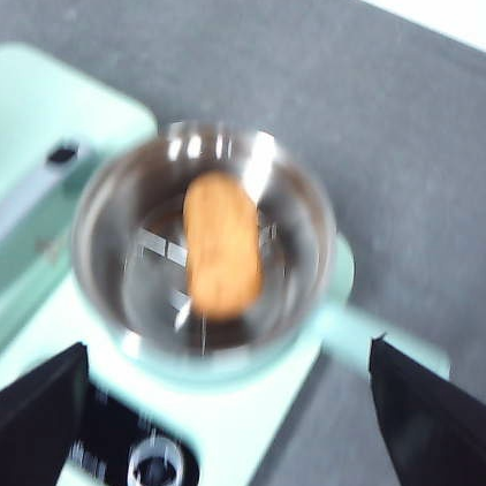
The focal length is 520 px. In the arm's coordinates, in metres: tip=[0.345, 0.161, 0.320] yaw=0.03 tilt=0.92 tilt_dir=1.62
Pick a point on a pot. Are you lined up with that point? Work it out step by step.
Pot: at (152, 287)
Where the gripper would land, going straight down: (230, 477)
Error right in the image ≈ -0.052 m
Error up in the image ≈ 0.109 m
Image right, in the arm's axes = (cos(yaw), sin(yaw)) = (cos(0.03), sin(0.03)) = (1.000, 0.030)
Image up, in the arm's axes = (-sin(yaw), cos(yaw)) = (-0.030, 1.000)
Move = error right * image right + error up * image up = -0.052 * (1.000, 0.030) + 0.109 * (-0.030, 1.000) = (-0.055, 0.107) m
Target = tip + move = (0.345, 0.161) + (-0.055, 0.107) = (0.290, 0.268) m
Distance to move = sqrt((-0.055)^2 + 0.107^2) = 0.120 m
Lined up (within 0.02 m)? 0.120 >= 0.02, so no
